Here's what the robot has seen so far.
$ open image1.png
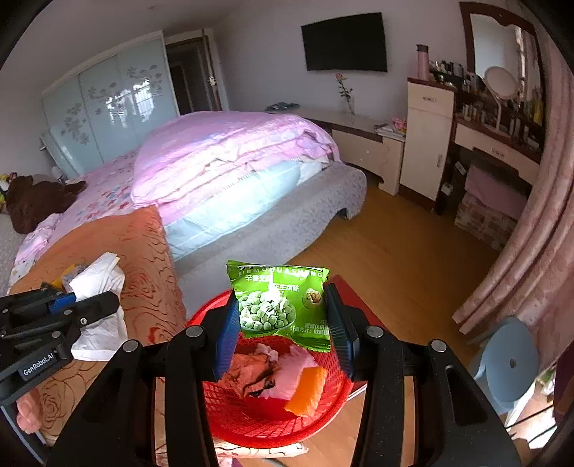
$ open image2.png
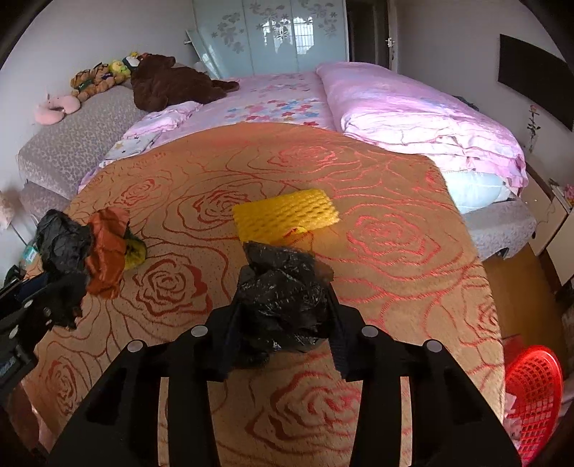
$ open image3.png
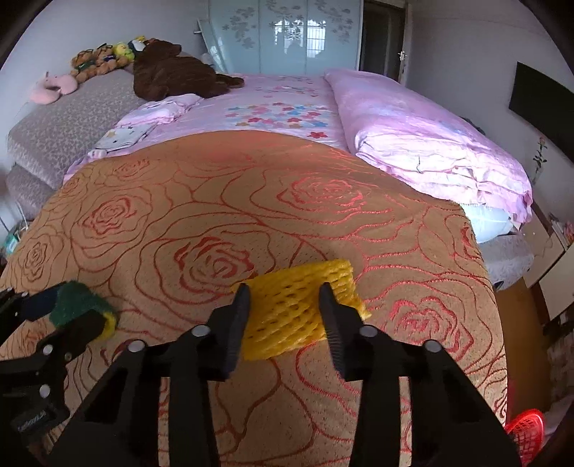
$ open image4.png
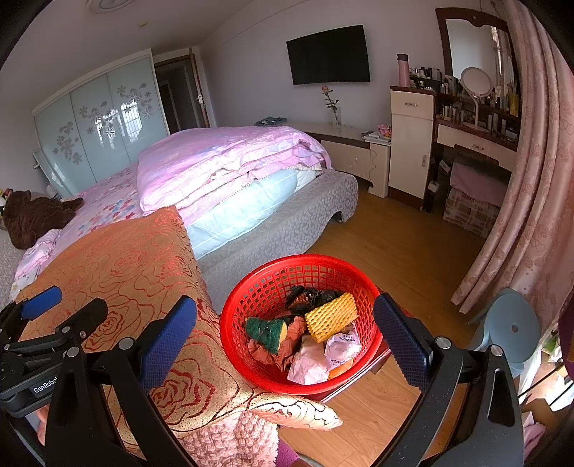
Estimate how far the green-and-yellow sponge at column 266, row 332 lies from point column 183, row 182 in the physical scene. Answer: 644 millimetres
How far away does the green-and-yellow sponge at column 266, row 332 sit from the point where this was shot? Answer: 277 millimetres
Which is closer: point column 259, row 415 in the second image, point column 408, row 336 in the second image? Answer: point column 259, row 415 in the second image
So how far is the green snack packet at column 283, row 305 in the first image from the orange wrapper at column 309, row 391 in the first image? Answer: 216 millimetres
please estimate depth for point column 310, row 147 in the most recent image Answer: 1031 millimetres
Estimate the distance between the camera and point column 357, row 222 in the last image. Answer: 1254 millimetres
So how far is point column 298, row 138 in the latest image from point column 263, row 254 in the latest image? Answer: 556 millimetres
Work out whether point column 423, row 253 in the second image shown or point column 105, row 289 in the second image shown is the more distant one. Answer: point column 423, row 253 in the second image shown
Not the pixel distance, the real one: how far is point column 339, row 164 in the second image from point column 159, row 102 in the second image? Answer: 1321 millimetres
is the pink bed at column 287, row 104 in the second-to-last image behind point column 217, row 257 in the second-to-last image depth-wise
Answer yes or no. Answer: yes
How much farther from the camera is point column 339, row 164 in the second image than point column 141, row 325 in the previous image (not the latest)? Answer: 127 millimetres
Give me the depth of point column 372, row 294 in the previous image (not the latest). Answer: 136 millimetres
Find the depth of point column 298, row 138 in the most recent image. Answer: 966 millimetres
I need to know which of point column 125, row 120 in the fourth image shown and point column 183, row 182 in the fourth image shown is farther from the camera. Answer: point column 125, row 120 in the fourth image shown
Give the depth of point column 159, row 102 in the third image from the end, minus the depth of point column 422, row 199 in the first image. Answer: -198 millimetres
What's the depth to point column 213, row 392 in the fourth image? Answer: 147 millimetres
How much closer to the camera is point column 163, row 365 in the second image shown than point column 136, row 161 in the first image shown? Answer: 775 millimetres
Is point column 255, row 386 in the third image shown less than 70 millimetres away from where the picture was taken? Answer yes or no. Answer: no
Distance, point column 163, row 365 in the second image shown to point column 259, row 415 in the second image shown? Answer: 69 millimetres
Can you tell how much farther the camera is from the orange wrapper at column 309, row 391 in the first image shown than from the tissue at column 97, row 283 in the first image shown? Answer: 111 millimetres
